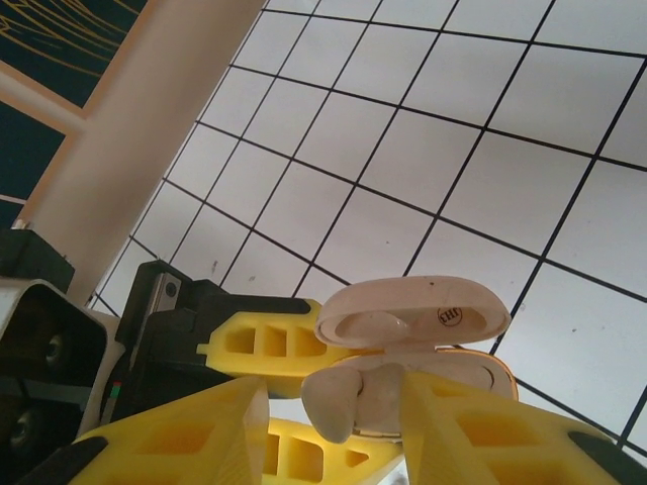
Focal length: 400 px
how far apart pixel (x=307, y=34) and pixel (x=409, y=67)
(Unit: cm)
17.5 centimeters

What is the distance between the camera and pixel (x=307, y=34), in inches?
21.5 inches

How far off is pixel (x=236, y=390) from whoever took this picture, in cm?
8.1 centimeters

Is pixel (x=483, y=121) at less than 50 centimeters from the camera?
yes

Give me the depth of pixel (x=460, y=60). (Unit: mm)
427 millimeters

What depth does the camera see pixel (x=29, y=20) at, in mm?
473 millimeters

